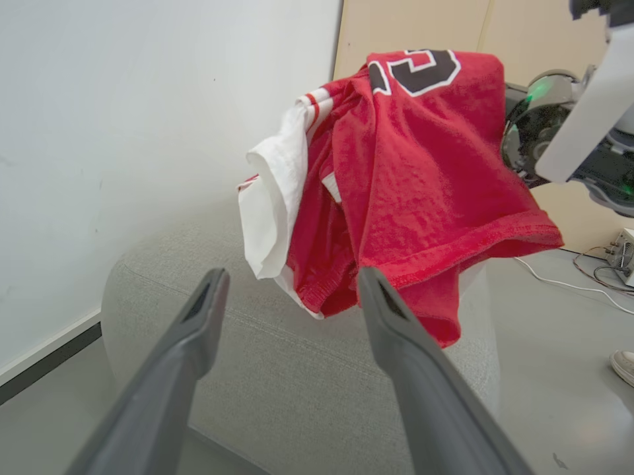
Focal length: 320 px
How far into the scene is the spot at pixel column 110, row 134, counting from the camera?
613 mm
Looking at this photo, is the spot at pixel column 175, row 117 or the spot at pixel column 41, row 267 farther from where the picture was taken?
the spot at pixel column 175, row 117
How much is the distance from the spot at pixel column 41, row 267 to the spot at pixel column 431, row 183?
683 mm
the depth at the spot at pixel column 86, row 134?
569 mm
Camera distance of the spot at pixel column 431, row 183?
205 mm
